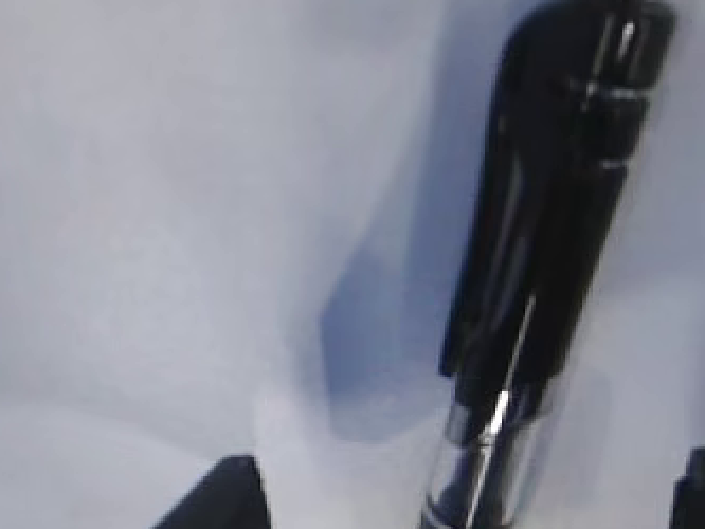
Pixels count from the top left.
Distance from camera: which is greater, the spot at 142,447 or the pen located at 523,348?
spot at 142,447
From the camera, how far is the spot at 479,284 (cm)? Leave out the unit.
11.4
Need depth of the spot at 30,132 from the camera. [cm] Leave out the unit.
12.6
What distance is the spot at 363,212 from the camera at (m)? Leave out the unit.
0.122
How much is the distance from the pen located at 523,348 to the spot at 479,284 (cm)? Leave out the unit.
0.9
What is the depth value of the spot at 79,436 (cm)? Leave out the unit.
14.5
